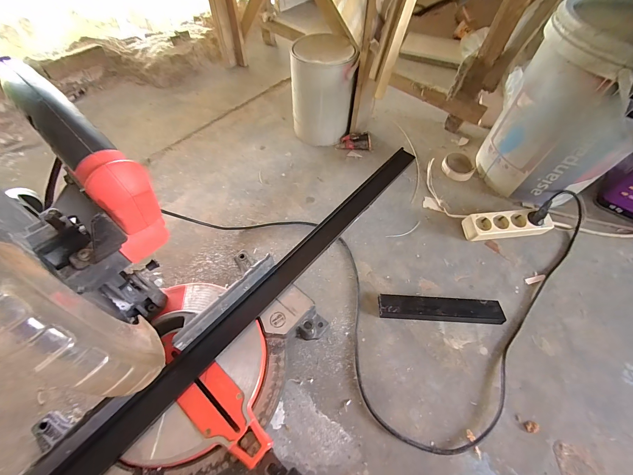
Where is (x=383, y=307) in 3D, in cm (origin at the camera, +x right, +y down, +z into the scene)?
(13.7, 14.2, 56.6)

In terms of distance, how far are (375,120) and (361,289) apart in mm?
586

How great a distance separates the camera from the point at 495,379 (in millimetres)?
506

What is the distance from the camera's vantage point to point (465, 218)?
26.36 inches

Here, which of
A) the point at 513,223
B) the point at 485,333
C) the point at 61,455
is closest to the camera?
the point at 61,455

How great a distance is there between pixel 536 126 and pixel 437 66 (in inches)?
25.69

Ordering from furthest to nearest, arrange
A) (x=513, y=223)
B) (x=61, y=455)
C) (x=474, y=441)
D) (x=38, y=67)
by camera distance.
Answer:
(x=38, y=67) > (x=513, y=223) > (x=474, y=441) > (x=61, y=455)

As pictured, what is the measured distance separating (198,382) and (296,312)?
0.615 feet

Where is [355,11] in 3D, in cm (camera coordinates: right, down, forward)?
(8.1, -46.7, 57.2)

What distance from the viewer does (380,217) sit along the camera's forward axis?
2.321 ft

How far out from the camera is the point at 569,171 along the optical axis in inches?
24.95

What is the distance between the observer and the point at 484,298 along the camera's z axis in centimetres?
60.0

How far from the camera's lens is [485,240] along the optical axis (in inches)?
26.20

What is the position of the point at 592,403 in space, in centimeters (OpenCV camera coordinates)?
(49.2, 29.6, 49.6)

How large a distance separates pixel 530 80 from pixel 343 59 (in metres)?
0.41

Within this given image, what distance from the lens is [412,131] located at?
90.0 cm

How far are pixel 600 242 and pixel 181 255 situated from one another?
101.3cm

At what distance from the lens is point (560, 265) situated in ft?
2.12

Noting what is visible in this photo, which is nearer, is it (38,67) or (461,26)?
(38,67)

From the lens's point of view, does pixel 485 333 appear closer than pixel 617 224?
Yes

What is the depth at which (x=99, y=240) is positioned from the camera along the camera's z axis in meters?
0.21

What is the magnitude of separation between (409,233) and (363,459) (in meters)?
0.46

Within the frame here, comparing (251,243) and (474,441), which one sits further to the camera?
(251,243)
